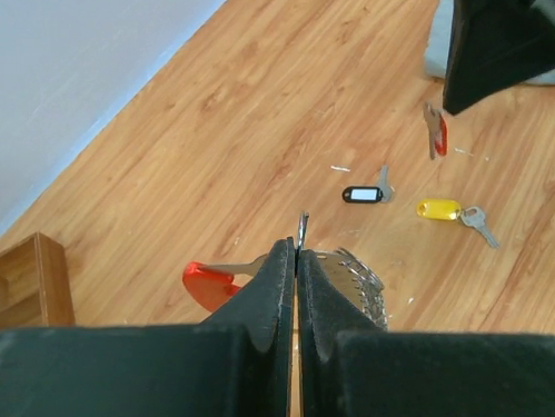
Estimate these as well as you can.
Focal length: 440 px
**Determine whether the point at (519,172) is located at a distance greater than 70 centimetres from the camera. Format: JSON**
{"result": false}

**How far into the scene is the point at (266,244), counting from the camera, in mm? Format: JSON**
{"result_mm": 525}

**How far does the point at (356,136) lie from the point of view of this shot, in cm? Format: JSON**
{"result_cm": 55.8}

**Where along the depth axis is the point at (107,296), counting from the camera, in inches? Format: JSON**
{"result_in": 22.1}

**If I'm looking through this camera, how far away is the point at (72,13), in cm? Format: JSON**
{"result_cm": 63.7}

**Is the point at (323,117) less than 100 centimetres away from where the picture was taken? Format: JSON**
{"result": true}

